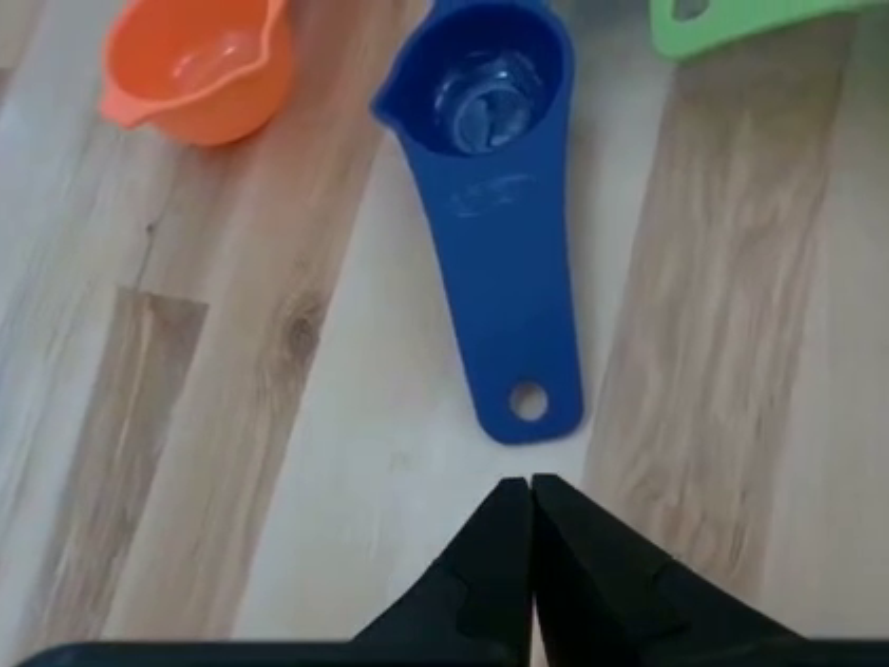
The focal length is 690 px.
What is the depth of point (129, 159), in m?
0.253
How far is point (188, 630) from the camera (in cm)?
20.1
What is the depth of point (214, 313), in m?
0.226
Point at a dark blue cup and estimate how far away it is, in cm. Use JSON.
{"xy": [471, 98], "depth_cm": 20.6}
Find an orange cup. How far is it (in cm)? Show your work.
Position in the image: (199, 62)
Edges: (104, 72), (292, 72)
Span in pixels = 292 - 104 = 188 px
Real span ≈ 6.0 cm
Distance from the camera = focal length × real span / span in pixels = 690 × 6.0 / 188 = 22.0 cm
